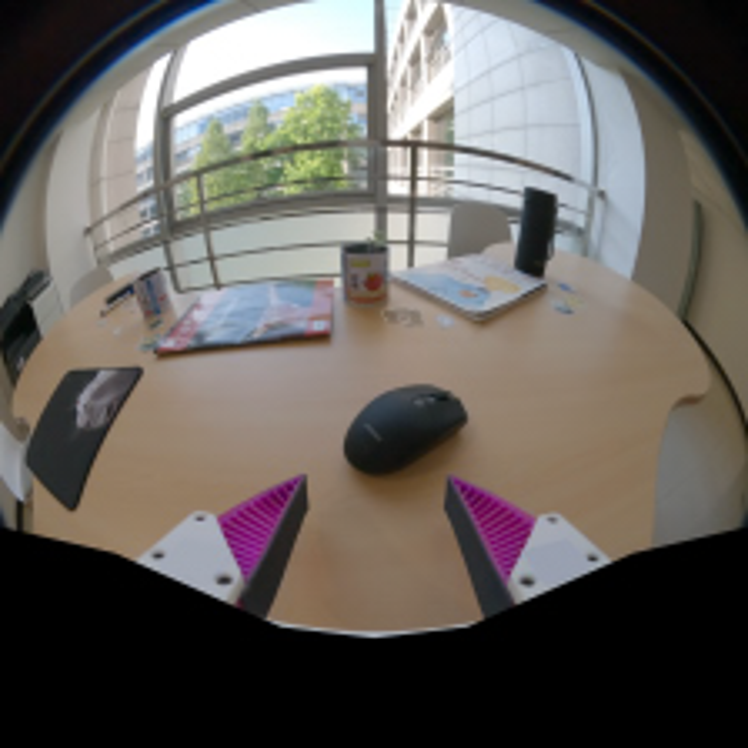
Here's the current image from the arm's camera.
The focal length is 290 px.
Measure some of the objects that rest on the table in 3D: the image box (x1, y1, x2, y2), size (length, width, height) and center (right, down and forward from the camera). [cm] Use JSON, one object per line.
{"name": "black computer mouse", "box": [344, 384, 468, 474], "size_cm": [10.0, 5.1, 3.7], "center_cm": [2.5, 4.5, 23.2]}

